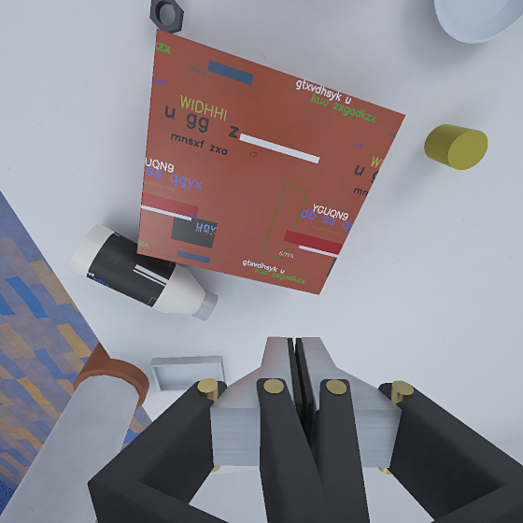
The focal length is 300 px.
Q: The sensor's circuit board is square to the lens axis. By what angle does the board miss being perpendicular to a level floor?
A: roughly 59°
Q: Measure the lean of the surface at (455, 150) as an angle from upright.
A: roughly 89°
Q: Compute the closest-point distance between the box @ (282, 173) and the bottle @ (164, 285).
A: roughly 0.018 m
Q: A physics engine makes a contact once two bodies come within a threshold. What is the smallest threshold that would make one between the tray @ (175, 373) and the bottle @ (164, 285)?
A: roughly 0.086 m
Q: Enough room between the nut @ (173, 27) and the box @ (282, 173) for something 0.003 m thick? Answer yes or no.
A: yes
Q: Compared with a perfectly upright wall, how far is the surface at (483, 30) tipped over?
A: roughly 41°
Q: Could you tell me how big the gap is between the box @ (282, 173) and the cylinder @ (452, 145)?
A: roughly 0.052 m
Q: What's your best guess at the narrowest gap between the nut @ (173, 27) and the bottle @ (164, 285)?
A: roughly 0.159 m
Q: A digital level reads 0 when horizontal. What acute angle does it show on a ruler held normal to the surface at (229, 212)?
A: roughly 90°
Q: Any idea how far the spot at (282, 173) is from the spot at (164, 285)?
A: roughly 0.147 m
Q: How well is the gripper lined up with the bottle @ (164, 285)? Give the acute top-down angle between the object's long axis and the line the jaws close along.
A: roughly 34°
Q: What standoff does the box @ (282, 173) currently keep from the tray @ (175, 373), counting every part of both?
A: roughly 0.159 m
